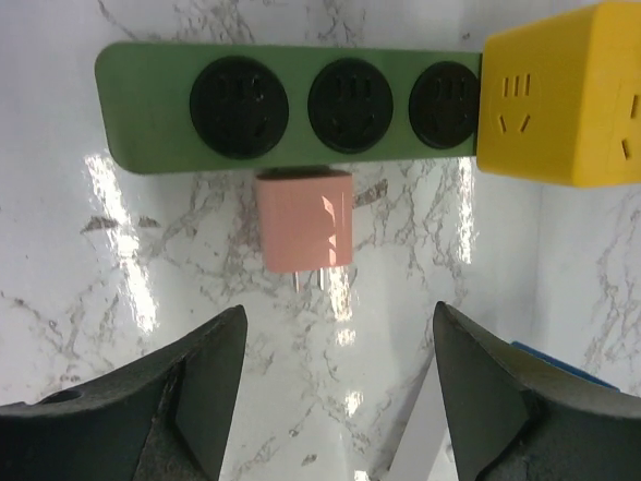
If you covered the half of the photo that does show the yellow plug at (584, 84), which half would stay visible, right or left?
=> Left
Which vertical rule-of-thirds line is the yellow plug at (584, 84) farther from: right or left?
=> Left
